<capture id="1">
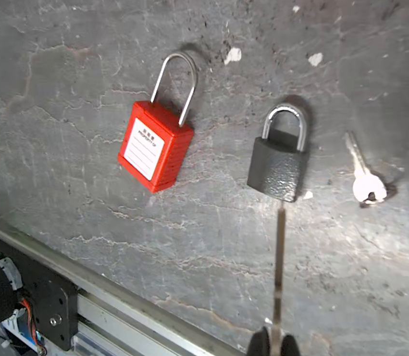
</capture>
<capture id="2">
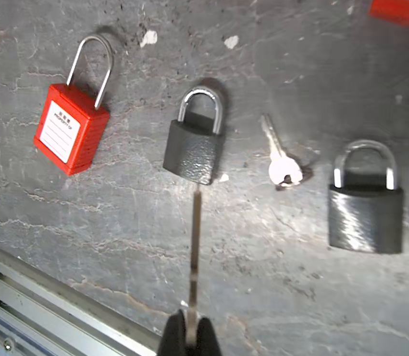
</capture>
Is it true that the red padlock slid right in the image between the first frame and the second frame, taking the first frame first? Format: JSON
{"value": "no"}

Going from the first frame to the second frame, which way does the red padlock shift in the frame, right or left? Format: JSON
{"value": "left"}

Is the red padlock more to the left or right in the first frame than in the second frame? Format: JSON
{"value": "right"}

